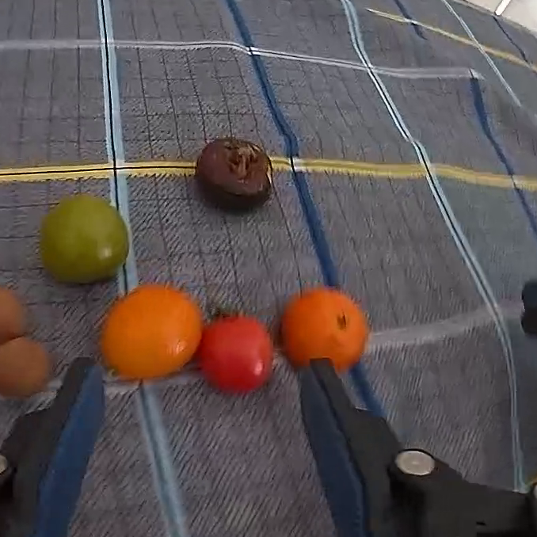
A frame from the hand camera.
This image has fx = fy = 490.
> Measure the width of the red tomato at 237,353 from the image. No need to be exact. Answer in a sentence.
The estimated width of the red tomato at 237,353 is 31 mm.
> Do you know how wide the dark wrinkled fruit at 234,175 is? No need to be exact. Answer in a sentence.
Edge to edge, the dark wrinkled fruit at 234,175 spans 39 mm.
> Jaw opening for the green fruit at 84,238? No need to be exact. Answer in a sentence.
The span of the green fruit at 84,238 from edge to edge is 38 mm.
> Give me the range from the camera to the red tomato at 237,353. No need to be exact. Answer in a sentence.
The estimated depth of the red tomato at 237,353 from the camera is 185 mm.
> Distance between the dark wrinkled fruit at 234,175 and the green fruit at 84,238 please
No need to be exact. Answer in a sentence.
The dark wrinkled fruit at 234,175 and the green fruit at 84,238 sit about 84 mm from each other.
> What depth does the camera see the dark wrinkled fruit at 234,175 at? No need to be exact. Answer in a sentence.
The range from the camera to the dark wrinkled fruit at 234,175 is 236 mm.
